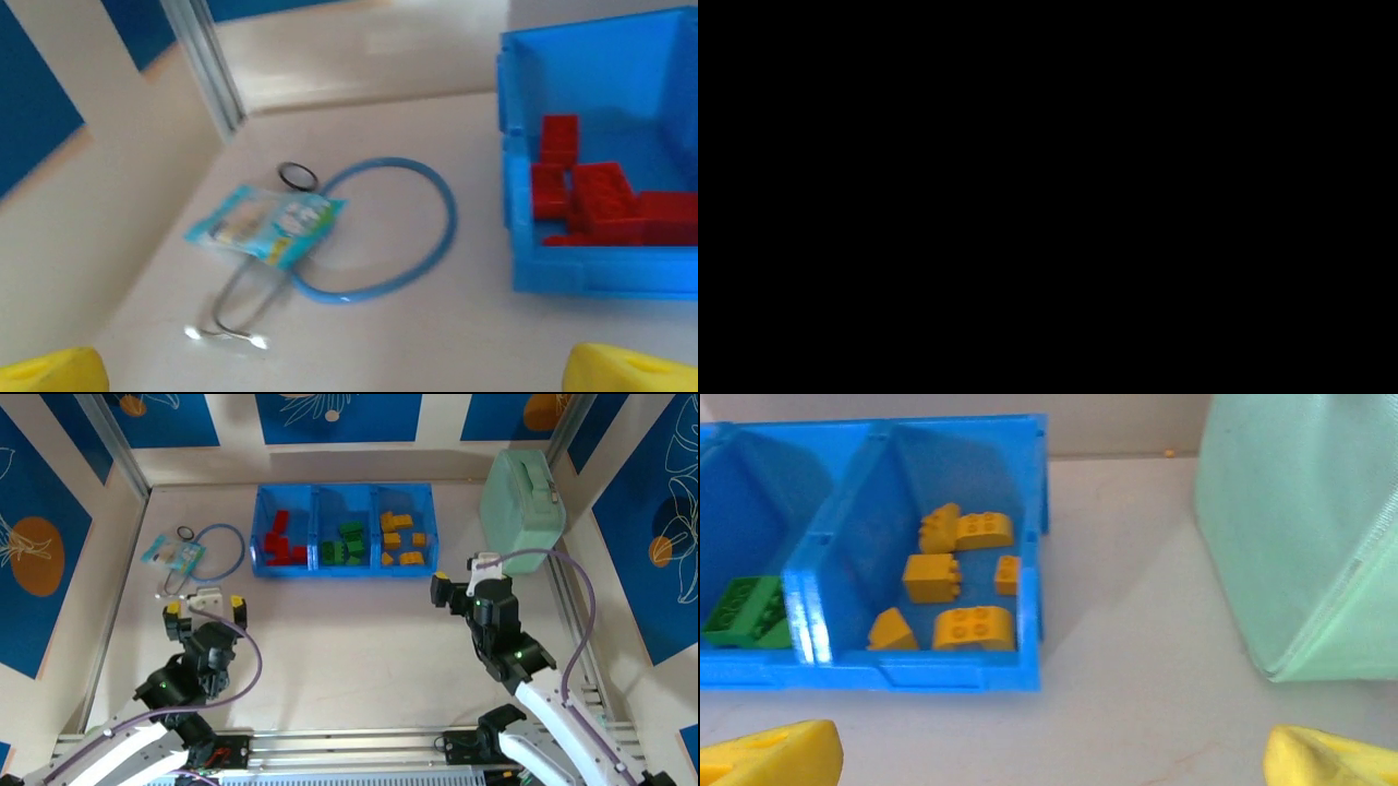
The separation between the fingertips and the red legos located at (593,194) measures 0.31 meters.
